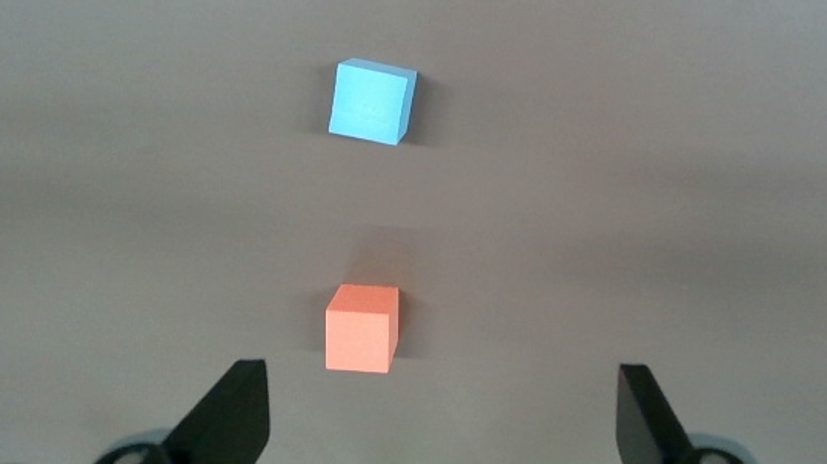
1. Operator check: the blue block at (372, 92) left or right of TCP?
The blue block at (372, 92)? left.
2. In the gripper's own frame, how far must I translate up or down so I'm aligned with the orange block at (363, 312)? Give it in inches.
Move 5.1 inches down.
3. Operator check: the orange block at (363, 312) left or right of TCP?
The orange block at (363, 312)? left.
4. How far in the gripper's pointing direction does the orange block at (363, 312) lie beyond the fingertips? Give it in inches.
About 15.2 inches, forward only.
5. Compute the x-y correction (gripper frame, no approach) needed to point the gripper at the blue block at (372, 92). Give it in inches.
It's 3.3 inches left and 3.0 inches up in the gripper's frame.
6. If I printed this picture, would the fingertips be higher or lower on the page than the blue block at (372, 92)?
The fingertips are lower in the picture.
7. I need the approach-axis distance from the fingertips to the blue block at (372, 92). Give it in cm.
Around 35.7 centimeters to go.
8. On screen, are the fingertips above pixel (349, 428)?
Yes.
